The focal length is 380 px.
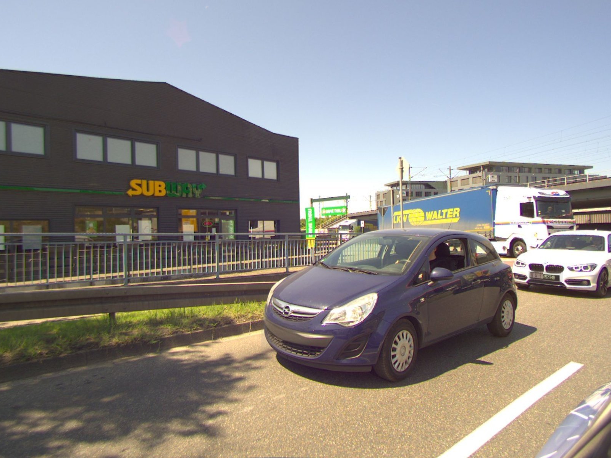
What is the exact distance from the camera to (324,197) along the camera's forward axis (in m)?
19.2

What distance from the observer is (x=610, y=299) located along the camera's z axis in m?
8.22

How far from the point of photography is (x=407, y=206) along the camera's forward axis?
103 feet

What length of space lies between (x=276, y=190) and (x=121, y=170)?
914cm

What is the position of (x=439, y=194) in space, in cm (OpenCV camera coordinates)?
(949, -235, 2776)

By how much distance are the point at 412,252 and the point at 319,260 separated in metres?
1.24

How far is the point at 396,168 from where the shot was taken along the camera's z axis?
966 centimetres

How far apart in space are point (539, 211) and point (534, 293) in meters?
13.5

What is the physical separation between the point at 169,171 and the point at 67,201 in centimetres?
462

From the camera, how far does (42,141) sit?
44.6ft

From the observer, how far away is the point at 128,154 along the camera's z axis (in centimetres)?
1601

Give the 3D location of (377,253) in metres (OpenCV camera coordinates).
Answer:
(1.14, 0.38, 6.18)

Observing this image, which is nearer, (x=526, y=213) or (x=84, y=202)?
(x=84, y=202)

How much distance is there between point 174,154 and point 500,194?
18.2 metres

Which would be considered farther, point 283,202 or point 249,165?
point 283,202

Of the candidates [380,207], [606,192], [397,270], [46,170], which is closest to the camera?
[397,270]

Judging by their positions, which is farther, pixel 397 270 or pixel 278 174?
pixel 278 174

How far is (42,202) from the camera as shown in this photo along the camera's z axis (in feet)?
44.1

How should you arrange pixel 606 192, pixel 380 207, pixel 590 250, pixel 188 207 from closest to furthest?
pixel 590 250
pixel 188 207
pixel 380 207
pixel 606 192

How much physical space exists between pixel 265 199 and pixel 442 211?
1322cm

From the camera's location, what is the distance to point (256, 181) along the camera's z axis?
70.1 feet

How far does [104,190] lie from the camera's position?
15.1 meters

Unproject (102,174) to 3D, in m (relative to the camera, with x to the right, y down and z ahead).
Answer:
(-8.38, -2.17, 15.04)
